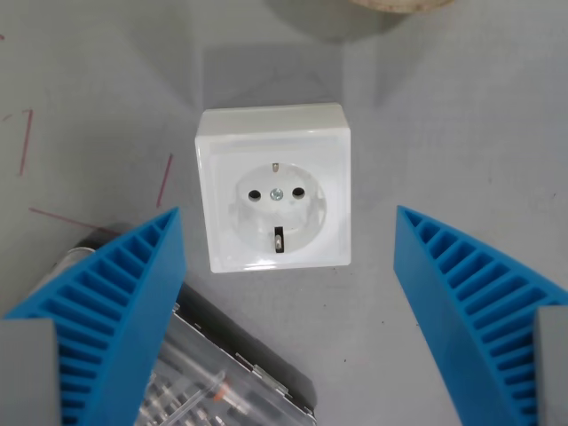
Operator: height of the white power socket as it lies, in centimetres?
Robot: 4.8 centimetres
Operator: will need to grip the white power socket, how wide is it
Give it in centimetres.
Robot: 5.9 centimetres
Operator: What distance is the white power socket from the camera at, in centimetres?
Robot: 22.7 centimetres
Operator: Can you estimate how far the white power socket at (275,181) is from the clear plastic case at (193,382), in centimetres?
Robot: 12.8 centimetres
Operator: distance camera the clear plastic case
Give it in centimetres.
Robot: 28.7 centimetres
